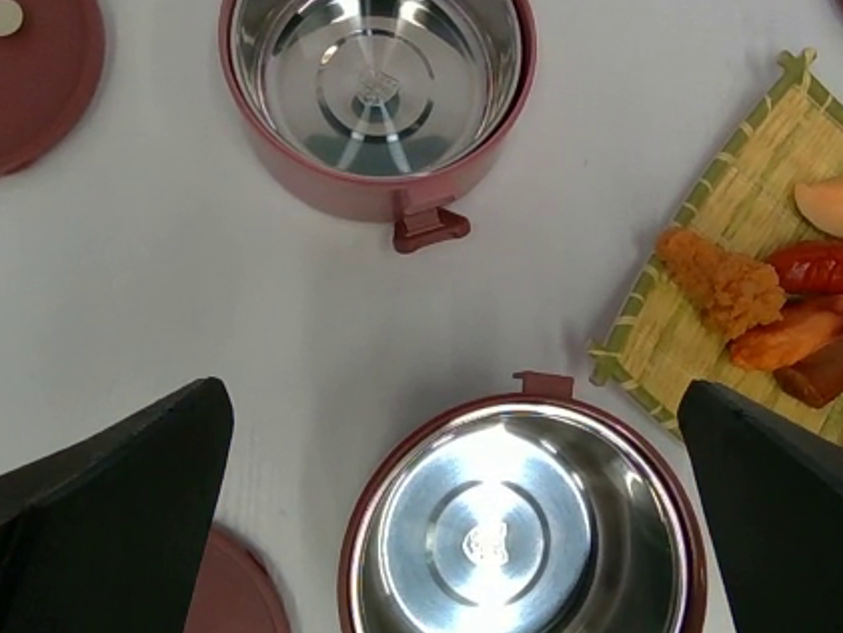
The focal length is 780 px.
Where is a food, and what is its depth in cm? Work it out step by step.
Position in the image: (737, 295)
Endpoints: (663, 264), (780, 316)
Apparent size = √((780 - 663)² + (316 - 264)²) = 128 px
True size ≈ 6.3 cm
Depth = focal length × true size / apparent size = 780 × 6.3 / 128 = 38.4 cm
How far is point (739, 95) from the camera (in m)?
0.445
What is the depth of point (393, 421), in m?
0.391
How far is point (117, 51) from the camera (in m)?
0.402
